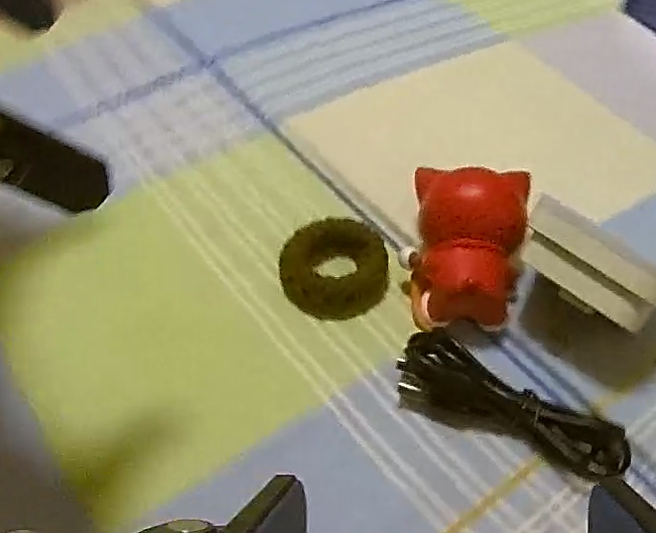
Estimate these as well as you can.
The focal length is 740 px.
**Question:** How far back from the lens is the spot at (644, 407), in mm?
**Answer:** 273mm.

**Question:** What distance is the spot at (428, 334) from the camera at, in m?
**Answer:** 0.282m.

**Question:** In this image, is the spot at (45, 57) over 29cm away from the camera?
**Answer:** Yes.

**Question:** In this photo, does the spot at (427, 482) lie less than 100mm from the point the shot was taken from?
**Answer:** No.

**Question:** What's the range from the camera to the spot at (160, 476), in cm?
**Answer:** 24.8cm.

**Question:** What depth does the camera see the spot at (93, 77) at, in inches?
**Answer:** 15.7in.

